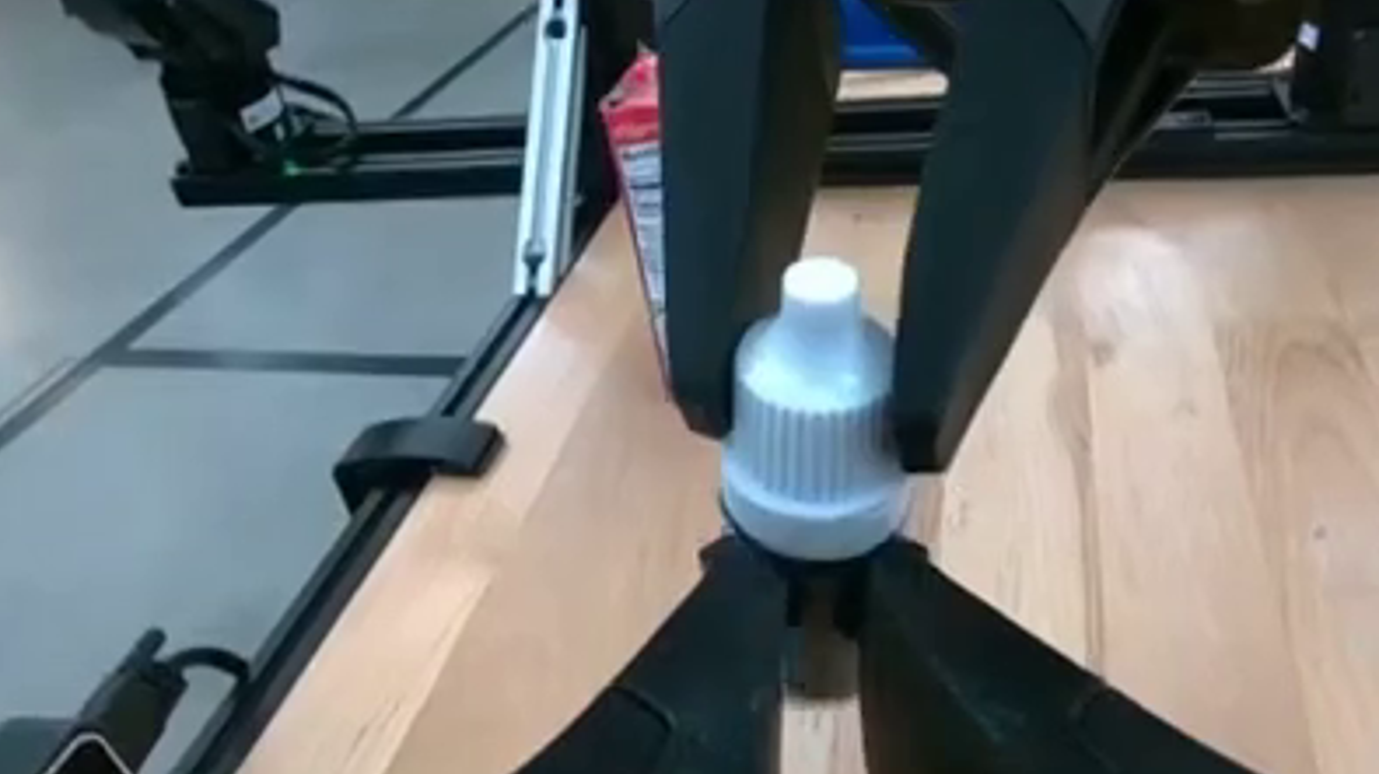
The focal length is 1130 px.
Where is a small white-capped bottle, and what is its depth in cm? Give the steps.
Pixel: (813, 418)
Opposite edges: (815, 257), (815, 562)
Span in the image = 562 - 257 = 305 px
True span ~ 2.6 cm
Depth = focal length * true span / span in the image = 1130 * 2.6 / 305 = 9.6 cm
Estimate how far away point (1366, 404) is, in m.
0.380
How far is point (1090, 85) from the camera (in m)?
0.099
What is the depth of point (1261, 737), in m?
0.279
